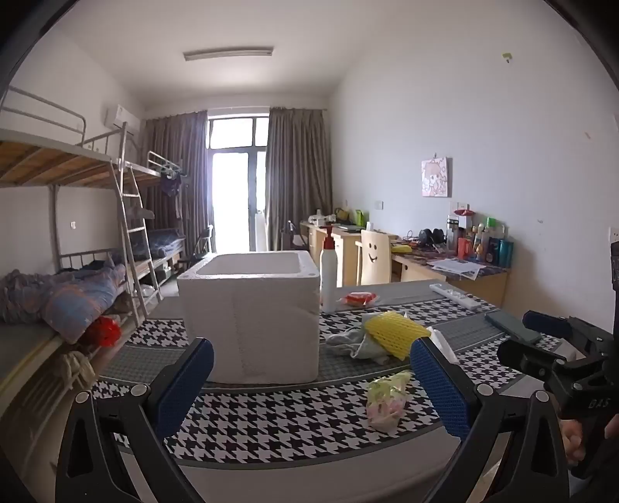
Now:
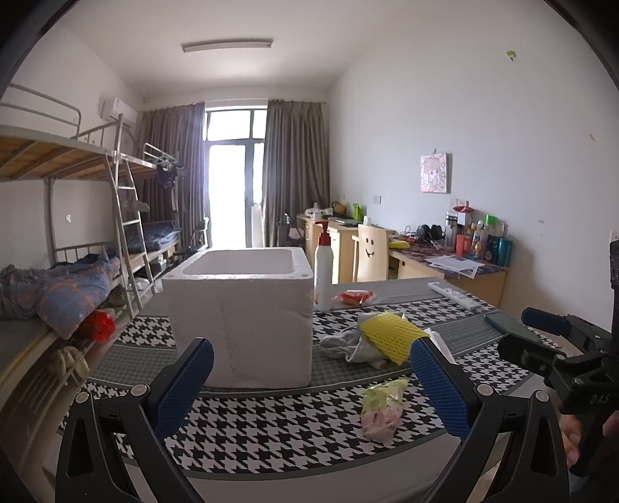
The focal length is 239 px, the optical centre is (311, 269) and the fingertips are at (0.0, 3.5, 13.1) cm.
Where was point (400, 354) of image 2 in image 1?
[403, 350]
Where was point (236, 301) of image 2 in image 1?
[247, 299]
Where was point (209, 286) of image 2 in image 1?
[222, 285]
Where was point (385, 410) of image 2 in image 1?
[389, 400]
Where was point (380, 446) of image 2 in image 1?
[385, 436]
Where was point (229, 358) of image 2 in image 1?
[240, 352]
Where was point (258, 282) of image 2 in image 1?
[268, 281]
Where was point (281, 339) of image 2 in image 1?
[289, 335]
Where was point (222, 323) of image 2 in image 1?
[234, 319]
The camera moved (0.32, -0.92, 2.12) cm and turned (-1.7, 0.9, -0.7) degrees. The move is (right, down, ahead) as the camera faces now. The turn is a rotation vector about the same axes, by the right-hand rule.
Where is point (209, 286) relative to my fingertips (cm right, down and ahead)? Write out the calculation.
Match in image 1: (222, 285)
Lens distortion: too large to triangulate
Estimated depth ≈ 24.4 cm
Right of the camera ≈ -11.1 cm
Down from the camera ≈ 1.9 cm
From the fingertips = (right, down, depth) - fingertips = (-11.1, 1.9, 24.4) - (0.0, 3.5, 13.1) = (-11.1, -1.6, 11.3) cm
If I closed now, would that point be between the fingertips? no
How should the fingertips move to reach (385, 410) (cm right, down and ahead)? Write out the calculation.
Match in image 1: (389, 400)
Lens distortion: too large to triangulate
Estimated depth ≈ 22.8 cm
Right of the camera ≈ 8.4 cm
Down from the camera ≈ 15.9 cm
From the fingertips = (right, down, depth) - fingertips = (8.4, 15.9, 22.8) - (0.0, 3.5, 13.1) = (8.4, 12.4, 9.7) cm
If I closed now, would that point be between the fingertips? no
